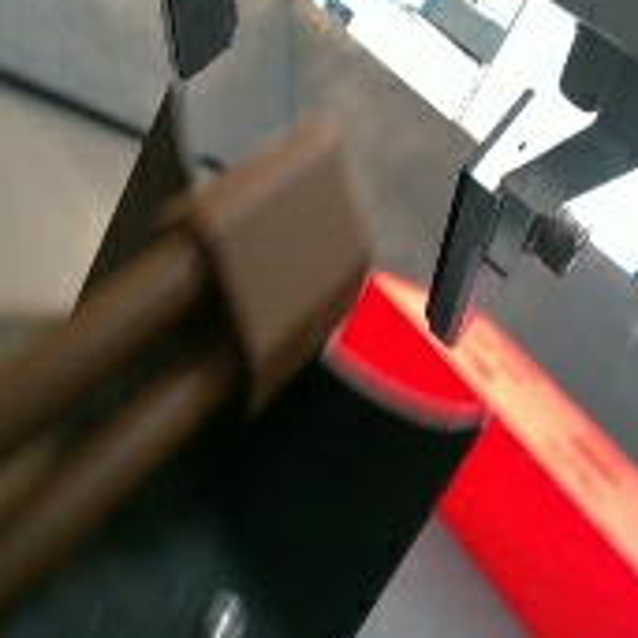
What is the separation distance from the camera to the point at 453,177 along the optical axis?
0.580 metres

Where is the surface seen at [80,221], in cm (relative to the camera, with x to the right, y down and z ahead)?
(-10.9, -3.3, 25.9)

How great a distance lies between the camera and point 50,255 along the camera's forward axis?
8.80 inches

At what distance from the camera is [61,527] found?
0.356 feet

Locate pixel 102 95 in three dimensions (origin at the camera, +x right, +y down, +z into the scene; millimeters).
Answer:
(-143, -111, 372)

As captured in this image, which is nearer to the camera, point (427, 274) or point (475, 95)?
point (427, 274)

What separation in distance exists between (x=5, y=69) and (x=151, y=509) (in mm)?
246

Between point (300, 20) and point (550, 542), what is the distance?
0.520 metres

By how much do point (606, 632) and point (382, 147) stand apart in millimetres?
422

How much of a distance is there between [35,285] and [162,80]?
0.858 ft

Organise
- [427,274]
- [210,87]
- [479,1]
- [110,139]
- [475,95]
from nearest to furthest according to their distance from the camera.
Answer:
[110,139]
[210,87]
[427,274]
[475,95]
[479,1]

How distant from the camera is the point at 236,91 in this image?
1.742ft

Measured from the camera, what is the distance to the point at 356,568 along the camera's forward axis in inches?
5.95

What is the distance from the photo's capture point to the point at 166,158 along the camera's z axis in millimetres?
177

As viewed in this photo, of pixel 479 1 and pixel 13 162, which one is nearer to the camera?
pixel 13 162

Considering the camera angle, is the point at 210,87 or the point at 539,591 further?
the point at 210,87

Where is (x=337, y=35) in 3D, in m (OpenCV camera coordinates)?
(0.021, -0.238, 0.638)

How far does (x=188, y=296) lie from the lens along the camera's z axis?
0.117 metres

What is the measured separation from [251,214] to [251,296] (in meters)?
0.013

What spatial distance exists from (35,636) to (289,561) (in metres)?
0.066

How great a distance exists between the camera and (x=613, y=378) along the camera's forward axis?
52.0 cm

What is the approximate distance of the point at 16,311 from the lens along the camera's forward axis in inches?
6.88

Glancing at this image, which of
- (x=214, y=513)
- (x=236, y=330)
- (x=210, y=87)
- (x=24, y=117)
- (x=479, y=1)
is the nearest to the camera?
(x=236, y=330)
